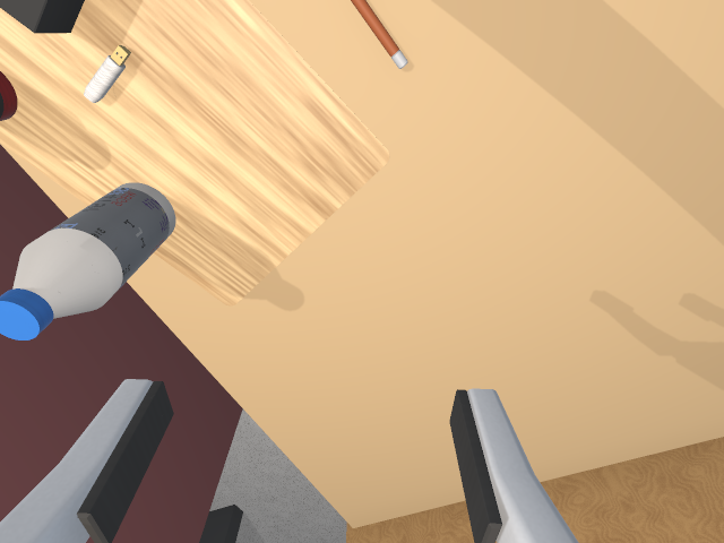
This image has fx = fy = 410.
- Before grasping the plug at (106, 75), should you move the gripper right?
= no
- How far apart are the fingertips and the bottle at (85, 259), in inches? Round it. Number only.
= 10
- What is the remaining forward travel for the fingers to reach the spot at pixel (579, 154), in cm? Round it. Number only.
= 29
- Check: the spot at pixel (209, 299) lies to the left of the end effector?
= yes
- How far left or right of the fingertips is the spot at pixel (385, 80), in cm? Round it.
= 3 to the right
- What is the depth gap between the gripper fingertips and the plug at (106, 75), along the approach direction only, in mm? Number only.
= 280
